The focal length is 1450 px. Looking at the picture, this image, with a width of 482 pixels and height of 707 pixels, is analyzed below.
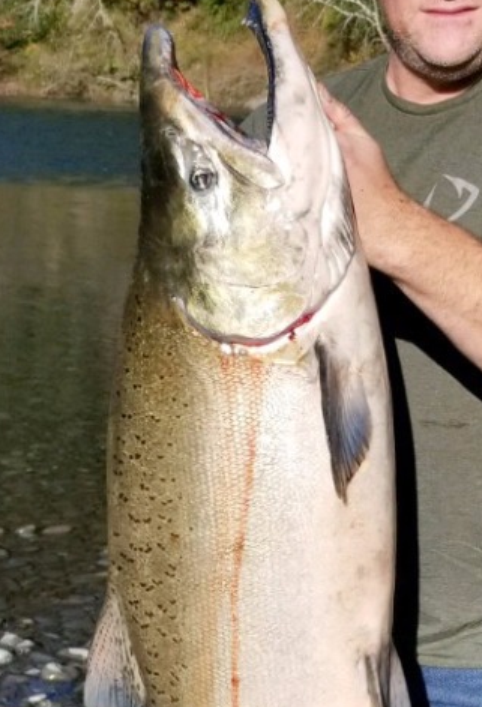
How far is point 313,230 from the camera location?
219cm

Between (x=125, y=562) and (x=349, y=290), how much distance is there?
669 millimetres

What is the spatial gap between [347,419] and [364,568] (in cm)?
27

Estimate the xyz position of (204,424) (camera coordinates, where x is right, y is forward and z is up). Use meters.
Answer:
(-0.06, 2.34, -0.11)

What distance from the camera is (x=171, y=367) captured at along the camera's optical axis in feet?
7.79

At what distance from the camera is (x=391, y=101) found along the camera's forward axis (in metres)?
2.82

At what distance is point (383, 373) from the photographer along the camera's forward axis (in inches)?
90.2

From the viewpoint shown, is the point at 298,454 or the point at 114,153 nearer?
the point at 298,454

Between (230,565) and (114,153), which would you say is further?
(114,153)

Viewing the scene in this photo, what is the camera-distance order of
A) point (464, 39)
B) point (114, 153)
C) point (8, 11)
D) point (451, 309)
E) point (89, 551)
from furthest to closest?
point (8, 11) > point (114, 153) > point (89, 551) > point (464, 39) > point (451, 309)

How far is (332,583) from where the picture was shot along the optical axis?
7.57 feet

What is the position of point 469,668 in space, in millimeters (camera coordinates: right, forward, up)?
(418, 2614, -578)

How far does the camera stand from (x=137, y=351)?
8.05 feet

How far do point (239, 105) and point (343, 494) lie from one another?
3975cm

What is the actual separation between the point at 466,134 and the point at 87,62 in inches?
1766

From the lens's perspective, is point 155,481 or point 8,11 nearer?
point 155,481

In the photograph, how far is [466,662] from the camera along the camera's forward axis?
2.61 m

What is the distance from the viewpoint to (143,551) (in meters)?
2.49

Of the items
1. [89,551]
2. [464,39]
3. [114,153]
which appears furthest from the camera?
[114,153]

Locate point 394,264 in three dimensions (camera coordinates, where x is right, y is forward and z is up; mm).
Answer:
(228, 2174, 131)

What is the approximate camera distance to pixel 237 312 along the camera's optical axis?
2.26 m

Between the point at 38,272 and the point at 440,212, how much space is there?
13.4 metres

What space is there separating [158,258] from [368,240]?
359 millimetres
